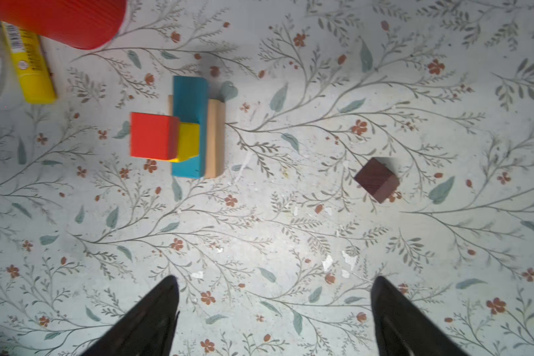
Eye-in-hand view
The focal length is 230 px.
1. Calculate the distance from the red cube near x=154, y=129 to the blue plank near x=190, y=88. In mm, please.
65
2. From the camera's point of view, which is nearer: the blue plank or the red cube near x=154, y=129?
red cube
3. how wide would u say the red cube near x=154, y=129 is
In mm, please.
32
